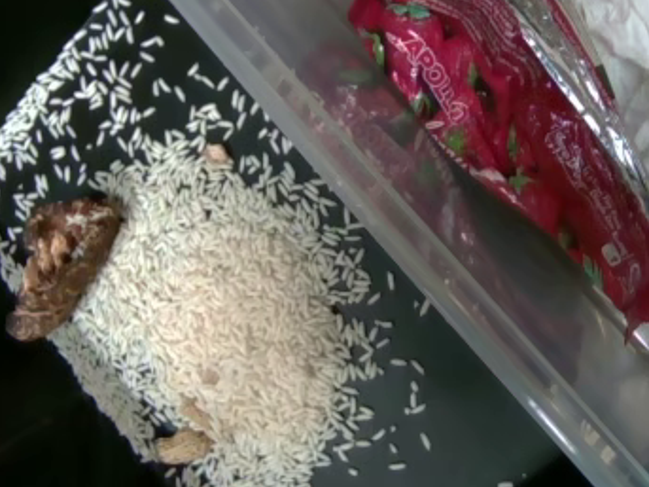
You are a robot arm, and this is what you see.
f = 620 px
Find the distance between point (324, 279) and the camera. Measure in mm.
236 millimetres

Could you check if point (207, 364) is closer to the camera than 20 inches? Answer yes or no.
yes

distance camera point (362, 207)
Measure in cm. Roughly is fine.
12 centimetres

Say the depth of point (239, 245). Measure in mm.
247 millimetres

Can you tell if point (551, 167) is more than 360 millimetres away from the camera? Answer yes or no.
no

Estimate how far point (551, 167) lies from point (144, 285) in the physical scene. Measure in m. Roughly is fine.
0.18 metres

